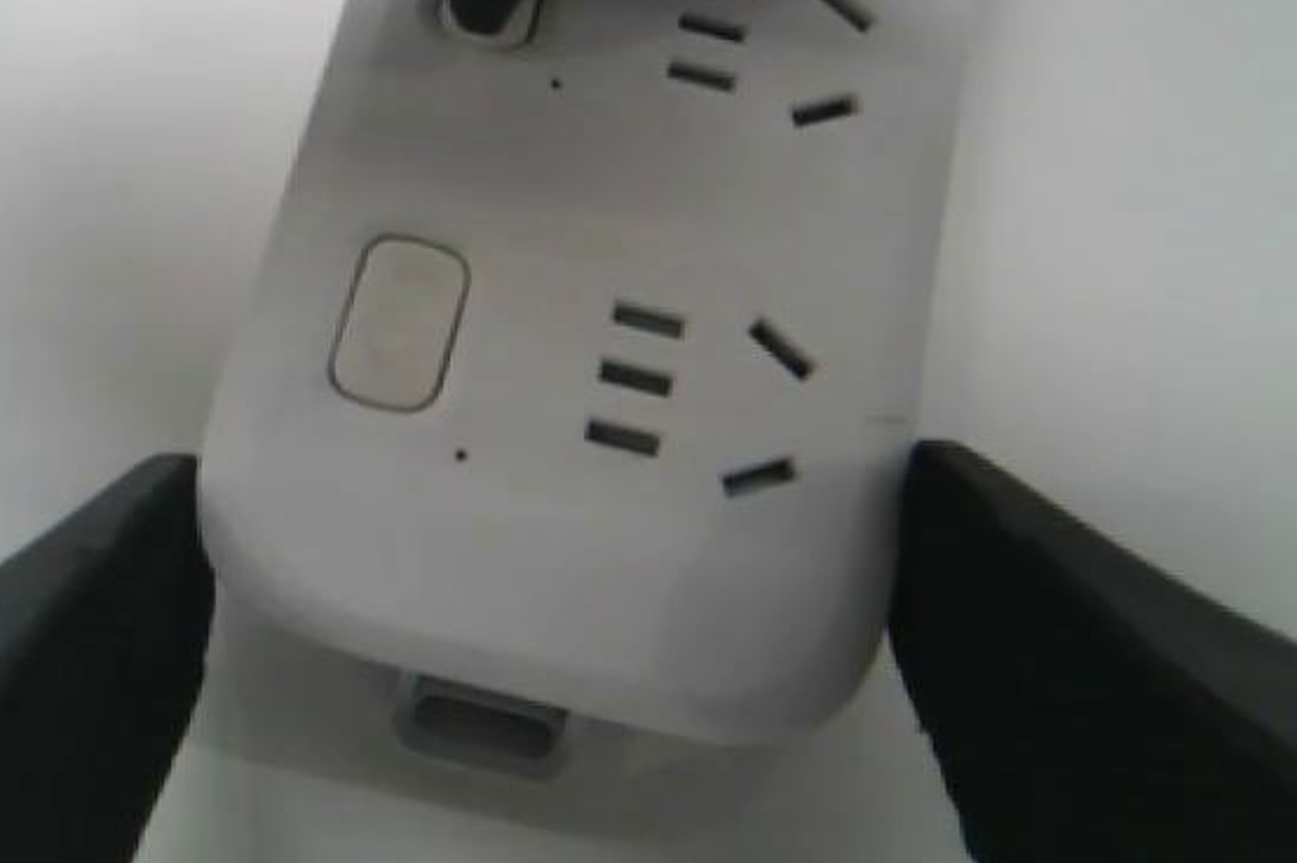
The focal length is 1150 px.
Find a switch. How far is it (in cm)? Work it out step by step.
Location: (392, 348)
Edge pixels: (377, 404), (421, 241)
Size in pixels = √((421 - 377)² + (404 - 241)²) = 169 px
Actual size ≈ 1.7 cm
Distance = focal length · actual size / size in pixels = 1150 · 1.7 / 169 = 11.6 cm
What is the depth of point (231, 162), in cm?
15.0
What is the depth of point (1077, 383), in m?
0.150
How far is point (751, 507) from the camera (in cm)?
10.1
